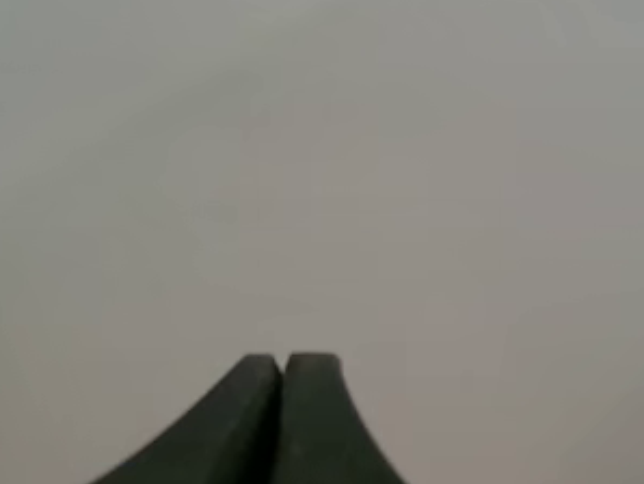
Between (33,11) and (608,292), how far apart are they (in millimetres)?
298

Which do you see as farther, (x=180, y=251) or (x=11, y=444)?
(x=11, y=444)

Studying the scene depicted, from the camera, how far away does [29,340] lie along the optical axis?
44.4 cm

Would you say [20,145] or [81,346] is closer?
[20,145]

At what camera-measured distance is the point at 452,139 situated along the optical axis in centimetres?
37.0

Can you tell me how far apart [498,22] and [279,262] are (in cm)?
15.5

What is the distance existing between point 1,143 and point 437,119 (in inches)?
7.59

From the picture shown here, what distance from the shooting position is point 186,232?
402 mm

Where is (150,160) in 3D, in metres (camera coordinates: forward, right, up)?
(0.380, -0.076, 0.037)

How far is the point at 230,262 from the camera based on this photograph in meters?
0.41

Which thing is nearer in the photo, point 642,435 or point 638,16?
point 638,16

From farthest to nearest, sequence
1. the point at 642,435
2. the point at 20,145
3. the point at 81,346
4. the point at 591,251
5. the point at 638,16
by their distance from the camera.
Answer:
the point at 642,435, the point at 81,346, the point at 591,251, the point at 20,145, the point at 638,16

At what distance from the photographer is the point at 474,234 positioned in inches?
15.71

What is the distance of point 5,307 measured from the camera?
432mm

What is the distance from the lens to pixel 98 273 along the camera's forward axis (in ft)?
1.37

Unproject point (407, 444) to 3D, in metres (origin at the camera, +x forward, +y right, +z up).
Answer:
(0.484, 0.049, -0.113)

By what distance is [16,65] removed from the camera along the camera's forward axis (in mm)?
355

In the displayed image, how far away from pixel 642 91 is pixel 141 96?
8.58 inches

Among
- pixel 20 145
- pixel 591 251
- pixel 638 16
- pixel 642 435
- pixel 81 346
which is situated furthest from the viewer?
pixel 642 435

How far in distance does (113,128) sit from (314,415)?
0.964ft

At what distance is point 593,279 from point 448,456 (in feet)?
0.47

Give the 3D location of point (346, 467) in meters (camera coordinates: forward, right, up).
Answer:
(0.085, 0.003, -0.022)

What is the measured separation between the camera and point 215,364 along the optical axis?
451 millimetres
